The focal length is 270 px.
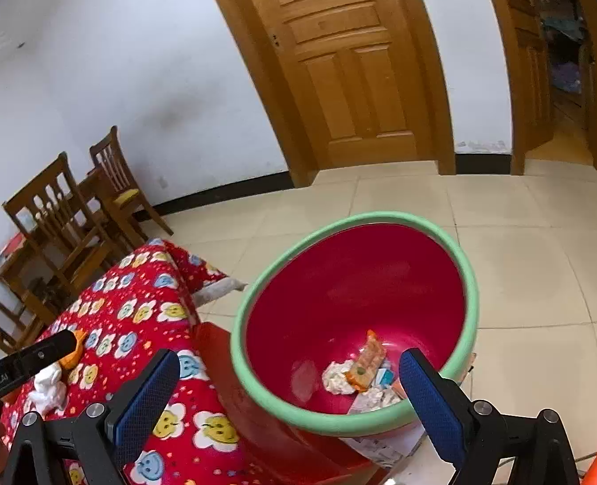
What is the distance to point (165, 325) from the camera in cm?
25.8

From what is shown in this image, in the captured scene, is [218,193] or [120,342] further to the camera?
[218,193]

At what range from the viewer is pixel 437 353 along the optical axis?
0.335m

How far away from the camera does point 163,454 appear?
141mm

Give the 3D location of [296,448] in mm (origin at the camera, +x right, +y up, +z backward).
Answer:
(-1, -247, -263)

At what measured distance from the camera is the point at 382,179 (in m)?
1.500

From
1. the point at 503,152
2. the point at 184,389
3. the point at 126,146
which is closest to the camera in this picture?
the point at 184,389

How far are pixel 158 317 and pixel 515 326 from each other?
901mm

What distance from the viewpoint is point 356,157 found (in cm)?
168.3

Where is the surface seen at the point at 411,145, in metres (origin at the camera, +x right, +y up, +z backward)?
(0.683, 0.610, -1.508)

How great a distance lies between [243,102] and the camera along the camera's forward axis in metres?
1.445

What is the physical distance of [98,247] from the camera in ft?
3.754

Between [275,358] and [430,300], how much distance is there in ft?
0.697

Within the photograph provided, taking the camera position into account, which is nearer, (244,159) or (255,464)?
(255,464)

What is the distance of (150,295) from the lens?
315 millimetres

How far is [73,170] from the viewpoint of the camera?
221.9 cm

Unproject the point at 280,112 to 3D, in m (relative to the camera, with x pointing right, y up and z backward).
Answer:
(-0.097, 0.757, -1.460)

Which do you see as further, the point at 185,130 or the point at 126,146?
the point at 126,146

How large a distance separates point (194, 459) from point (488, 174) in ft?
5.488

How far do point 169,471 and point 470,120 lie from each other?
5.234ft

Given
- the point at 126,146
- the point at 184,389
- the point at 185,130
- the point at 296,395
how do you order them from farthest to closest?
the point at 126,146 > the point at 185,130 > the point at 296,395 > the point at 184,389

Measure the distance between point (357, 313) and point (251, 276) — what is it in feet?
2.771

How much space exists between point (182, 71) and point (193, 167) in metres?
0.732
